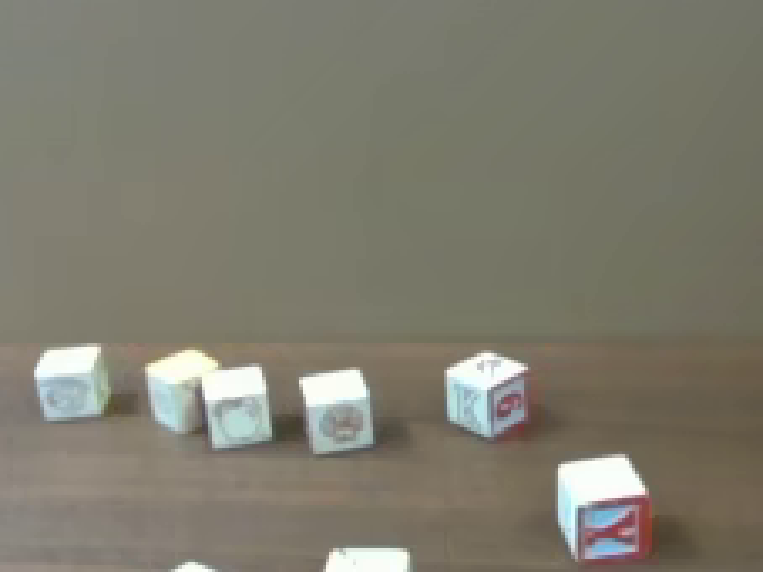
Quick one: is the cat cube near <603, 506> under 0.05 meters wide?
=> yep
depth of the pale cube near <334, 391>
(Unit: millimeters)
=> about 519 millimeters
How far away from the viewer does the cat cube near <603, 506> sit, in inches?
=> about 16.6 inches
